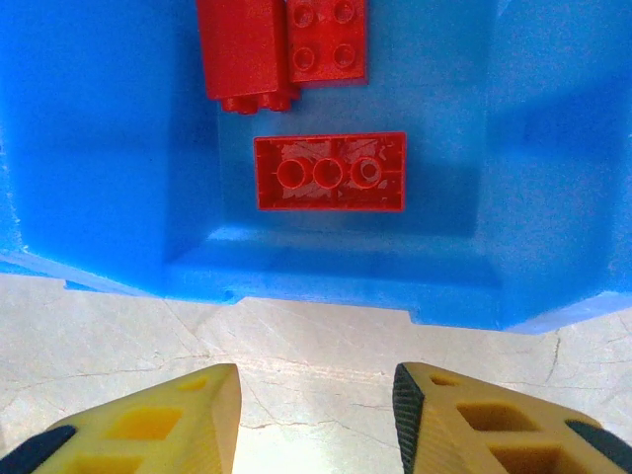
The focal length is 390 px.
Query: Range to the red lego near [319, 172]? Roughly is fine. Don't use digits.
Result: sixteen centimetres
Query: From end to end, how long is the red lego near [319, 172]? Roughly is fine. Don't use digits.
Result: six centimetres
Query: Can I get the width of the red lego near [319, 172]? Roughly is fine. Don't use digits.
Result: three centimetres
